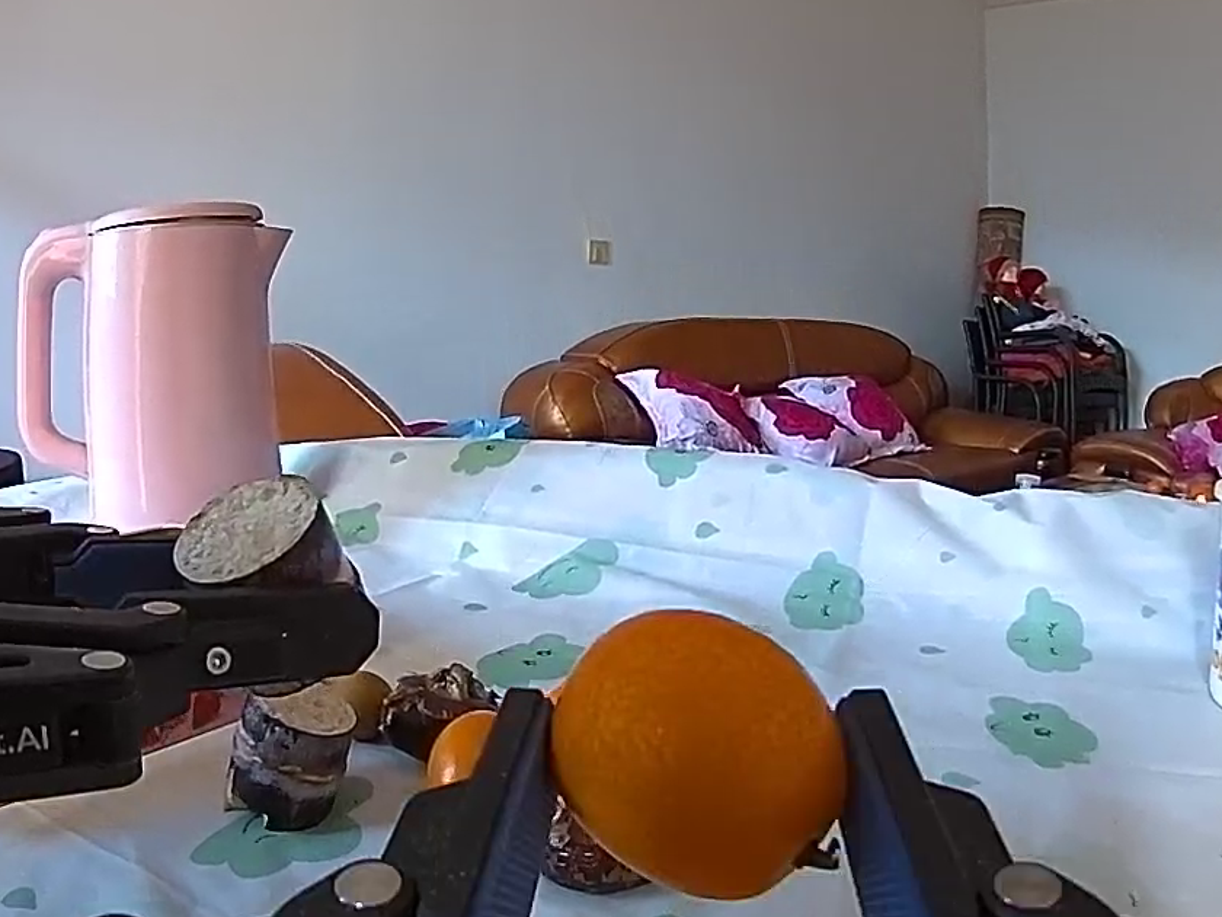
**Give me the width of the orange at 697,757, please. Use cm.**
3.7 centimeters

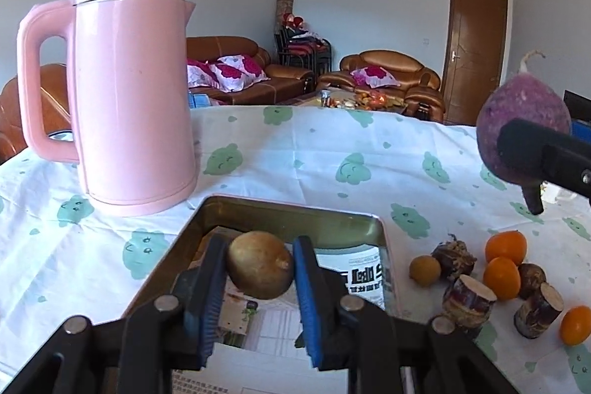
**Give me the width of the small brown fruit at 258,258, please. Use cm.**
2.3 centimeters

